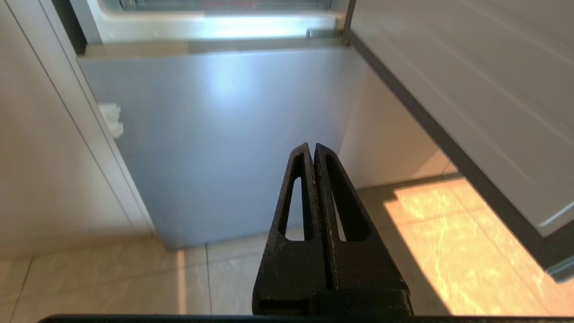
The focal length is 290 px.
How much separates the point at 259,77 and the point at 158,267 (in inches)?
32.92

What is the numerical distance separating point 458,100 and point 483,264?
1.160 meters

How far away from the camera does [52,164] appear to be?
794 millimetres

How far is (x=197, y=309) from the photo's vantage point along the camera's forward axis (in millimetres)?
1003

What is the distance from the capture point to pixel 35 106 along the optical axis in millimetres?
666

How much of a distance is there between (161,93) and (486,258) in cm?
141.5

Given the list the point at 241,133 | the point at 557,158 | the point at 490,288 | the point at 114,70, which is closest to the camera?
the point at 557,158

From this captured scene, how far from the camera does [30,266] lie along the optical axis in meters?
1.053

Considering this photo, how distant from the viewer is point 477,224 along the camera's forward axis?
1.365 m

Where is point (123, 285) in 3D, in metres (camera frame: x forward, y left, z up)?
(1.041, 0.584, -0.442)

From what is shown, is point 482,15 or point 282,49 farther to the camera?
point 282,49

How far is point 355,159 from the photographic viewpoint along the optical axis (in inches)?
44.73

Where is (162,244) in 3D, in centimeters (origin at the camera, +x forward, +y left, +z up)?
(115.3, 49.2, -32.5)

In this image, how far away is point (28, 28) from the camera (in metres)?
0.557

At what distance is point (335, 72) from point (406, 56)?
0.834 feet

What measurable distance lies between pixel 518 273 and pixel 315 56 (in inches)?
50.45

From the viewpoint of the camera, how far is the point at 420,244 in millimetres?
1270

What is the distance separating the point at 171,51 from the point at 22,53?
0.959 ft

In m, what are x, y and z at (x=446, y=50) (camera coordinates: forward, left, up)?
(0.397, -0.219, 0.154)

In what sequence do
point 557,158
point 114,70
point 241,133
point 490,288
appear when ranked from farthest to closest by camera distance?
point 490,288 → point 241,133 → point 114,70 → point 557,158

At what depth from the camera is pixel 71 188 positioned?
2.870 feet

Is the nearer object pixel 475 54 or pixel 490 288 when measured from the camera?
pixel 475 54

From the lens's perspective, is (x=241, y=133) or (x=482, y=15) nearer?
(x=482, y=15)
